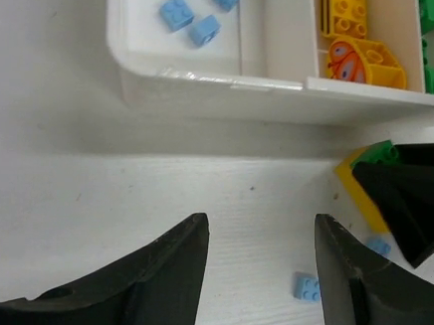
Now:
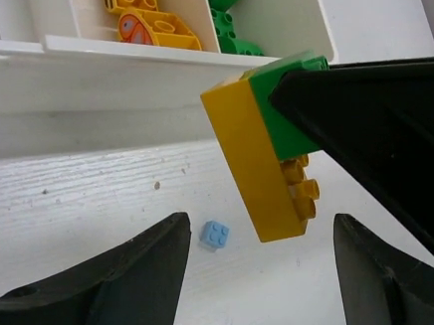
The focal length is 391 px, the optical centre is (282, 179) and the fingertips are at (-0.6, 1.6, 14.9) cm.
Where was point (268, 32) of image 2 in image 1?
out of view
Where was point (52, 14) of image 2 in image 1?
[287, 44]
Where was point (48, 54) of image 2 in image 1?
[301, 90]
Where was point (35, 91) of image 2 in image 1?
[268, 109]
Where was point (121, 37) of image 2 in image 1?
[331, 60]
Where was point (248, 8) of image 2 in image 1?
out of view
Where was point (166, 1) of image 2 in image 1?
[374, 28]
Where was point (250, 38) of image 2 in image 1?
out of view
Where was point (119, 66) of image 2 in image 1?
[345, 100]
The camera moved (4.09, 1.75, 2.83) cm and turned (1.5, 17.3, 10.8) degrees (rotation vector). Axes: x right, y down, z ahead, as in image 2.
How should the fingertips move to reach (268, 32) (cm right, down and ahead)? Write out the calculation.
In image 1: out of view, so can't triangulate
Depth: about 32.9 cm
Right of the camera = (x - centre x) * depth / focal length = (268 - 282) * 32.9 / 391 = -1.2 cm
Down from the camera = (y - centre y) * depth / focal length = (32 - 179) * 32.9 / 391 = -12.4 cm
From the fingertips = (right, down, depth) - fingertips = (-1.2, -12.4, 32.9) - (-0.6, 1.6, 14.9) = (-0.6, -14.0, 18.0) cm
Between the fingers? no
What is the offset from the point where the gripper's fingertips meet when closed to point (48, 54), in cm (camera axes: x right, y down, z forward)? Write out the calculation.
In image 1: (301, 90)
Lens distortion: small
With the camera's turn undone = (301, 90) rotated by (-1.5, -17.3, -10.8) degrees = (165, 107)
Shift in x = 165 - 48 = 117 px
Pixels from centre = 165 - 282 = -117 px
Depth = (focal length * move right - pixels from centre * move ahead) / shift = (391 * 4.09 - (-117) * 2.83) / 117 = (1599.19 - (-331.11)) / 117 = 1930.3 / 117 = 16.5 cm
Right of the camera: about -10.0 cm
Down from the camera: about -5.4 cm
From the fingertips = (right, down, depth) - fingertips = (-10.0, -5.4, 16.5) - (-0.6, 1.6, 14.9) = (-9.4, -7.0, 1.6) cm
Between the fingers? no
